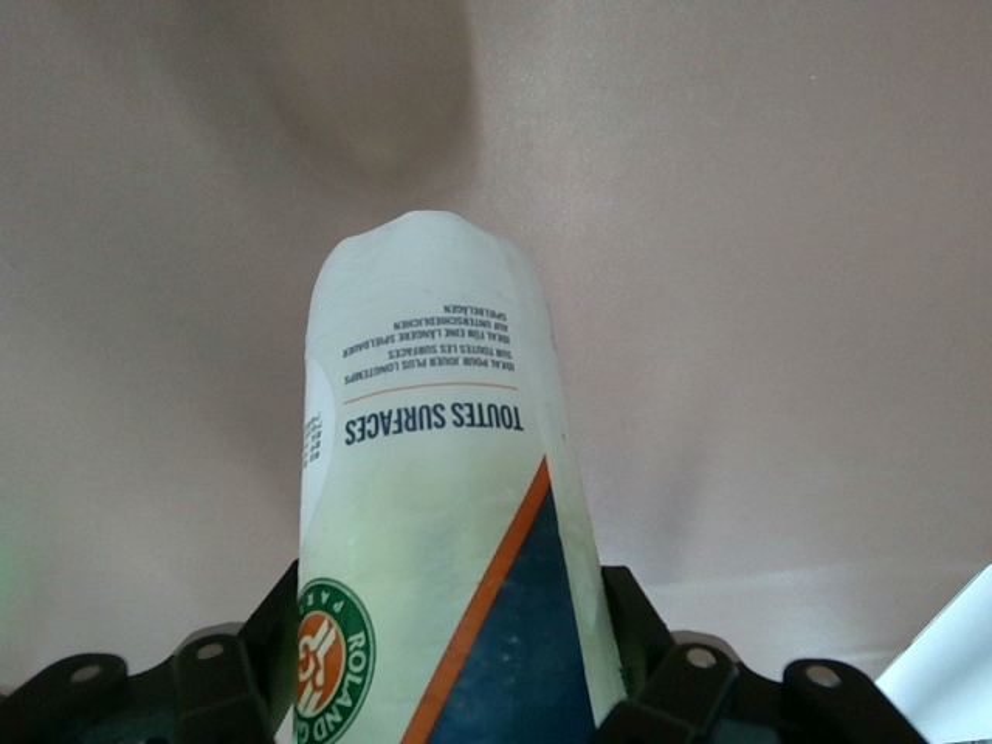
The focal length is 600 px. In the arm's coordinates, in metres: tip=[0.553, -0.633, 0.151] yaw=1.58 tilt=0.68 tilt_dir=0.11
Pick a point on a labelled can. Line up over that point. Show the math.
Labelled can: pixel (456, 619)
Where the gripper would land: (447, 278)
Gap right in the picture ≈ 0.000 m
Gap up in the picture ≈ 0.051 m (measured parallel to the ground, though from here the point appears below the landing spot)
Picture right, in the arm's axes = (cos(yaw), sin(yaw)) = (cos(1.58), sin(1.58)) = (-0.009, 1.000)
Picture up, in the arm's axes = (-sin(yaw), cos(yaw)) = (-1.000, -0.009)
Move = gap right × picture right + gap up × picture up = 0.000 × (-0.009, 1.000) + 0.051 × (-1.000, -0.009) = (-0.051, 0.000) m
Goal = tip + move = (0.553, -0.633) + (-0.051, 0.000) = (0.502, -0.633) m
Length of the move = √((-0.051)² + 0.000²) = 0.051 m
Lined up to begin with (within 0.02 m)? 0.051 ≥ 0.02, so no
